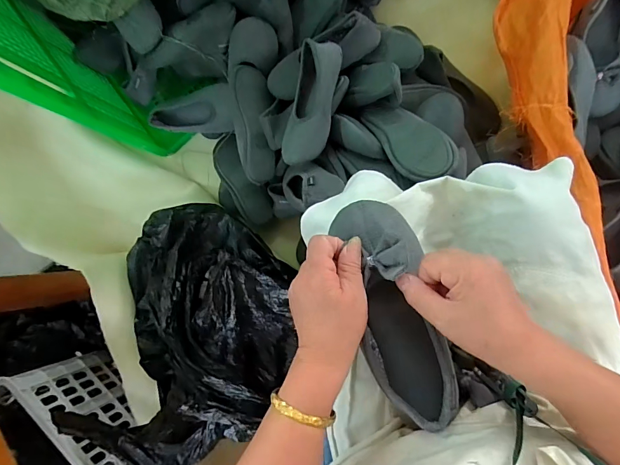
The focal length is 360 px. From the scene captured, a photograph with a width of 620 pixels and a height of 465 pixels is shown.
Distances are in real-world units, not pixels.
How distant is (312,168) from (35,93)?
452 millimetres

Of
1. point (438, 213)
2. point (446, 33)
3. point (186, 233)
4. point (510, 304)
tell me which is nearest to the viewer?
point (510, 304)

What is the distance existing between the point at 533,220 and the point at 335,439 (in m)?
0.326

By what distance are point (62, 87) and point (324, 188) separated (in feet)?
1.745

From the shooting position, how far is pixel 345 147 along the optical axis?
675mm

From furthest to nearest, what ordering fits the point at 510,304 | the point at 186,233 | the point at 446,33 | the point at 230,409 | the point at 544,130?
the point at 446,33, the point at 186,233, the point at 230,409, the point at 544,130, the point at 510,304

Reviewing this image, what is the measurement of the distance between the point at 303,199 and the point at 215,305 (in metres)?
0.225

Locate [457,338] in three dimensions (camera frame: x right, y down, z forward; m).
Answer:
(0.121, 0.087, 0.284)

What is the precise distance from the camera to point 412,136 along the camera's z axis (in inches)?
23.38

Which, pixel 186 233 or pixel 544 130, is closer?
pixel 544 130

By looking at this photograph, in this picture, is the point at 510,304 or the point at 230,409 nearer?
the point at 510,304

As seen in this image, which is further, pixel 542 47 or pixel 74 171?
pixel 74 171

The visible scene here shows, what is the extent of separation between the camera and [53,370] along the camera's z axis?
793 mm

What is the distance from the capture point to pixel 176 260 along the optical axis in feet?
2.264

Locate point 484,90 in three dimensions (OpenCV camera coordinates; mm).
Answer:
(392, -318, 772)

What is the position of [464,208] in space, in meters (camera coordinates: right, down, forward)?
(0.189, -0.029, 0.423)

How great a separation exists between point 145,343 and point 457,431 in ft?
2.069

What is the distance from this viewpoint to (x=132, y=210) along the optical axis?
0.905m

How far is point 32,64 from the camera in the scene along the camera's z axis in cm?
67.7

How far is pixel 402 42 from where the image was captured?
0.715 m

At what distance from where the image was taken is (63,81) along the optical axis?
0.732 metres

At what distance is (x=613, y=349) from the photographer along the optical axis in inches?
13.42

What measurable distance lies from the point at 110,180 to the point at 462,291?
2.928ft
